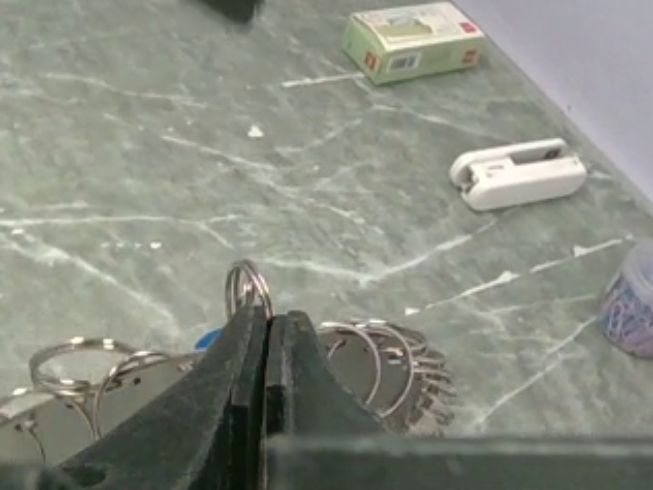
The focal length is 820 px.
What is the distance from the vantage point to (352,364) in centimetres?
47.5

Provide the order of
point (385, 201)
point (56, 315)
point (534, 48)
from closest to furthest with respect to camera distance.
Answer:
point (56, 315) → point (385, 201) → point (534, 48)

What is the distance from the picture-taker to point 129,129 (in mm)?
567

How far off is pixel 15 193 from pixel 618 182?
46.1 centimetres

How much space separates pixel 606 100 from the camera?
0.695 m

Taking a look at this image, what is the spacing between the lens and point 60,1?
2.123ft

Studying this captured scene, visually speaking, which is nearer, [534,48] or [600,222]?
[600,222]

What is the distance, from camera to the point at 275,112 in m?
0.618

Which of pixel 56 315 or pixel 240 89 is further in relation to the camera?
pixel 240 89

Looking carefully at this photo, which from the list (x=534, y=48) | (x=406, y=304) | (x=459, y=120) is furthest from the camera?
(x=534, y=48)

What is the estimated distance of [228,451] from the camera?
0.082 m

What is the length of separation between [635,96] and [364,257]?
0.962ft

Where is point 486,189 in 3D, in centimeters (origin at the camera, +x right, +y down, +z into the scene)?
(11.4, -4.0, 58.1)

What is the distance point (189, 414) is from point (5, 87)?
0.533m

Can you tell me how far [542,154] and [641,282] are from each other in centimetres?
14.3

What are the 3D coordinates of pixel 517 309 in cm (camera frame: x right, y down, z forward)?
(12.6, 4.2, 54.2)

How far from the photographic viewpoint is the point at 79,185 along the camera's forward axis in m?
0.521

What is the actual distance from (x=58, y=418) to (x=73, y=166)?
0.618 ft

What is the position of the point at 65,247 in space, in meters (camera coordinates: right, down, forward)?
(-0.158, 0.001, 0.486)

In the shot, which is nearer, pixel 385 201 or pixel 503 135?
pixel 385 201

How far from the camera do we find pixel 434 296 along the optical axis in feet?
1.749

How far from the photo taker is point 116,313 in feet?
1.524

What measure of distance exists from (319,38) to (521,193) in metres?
0.227
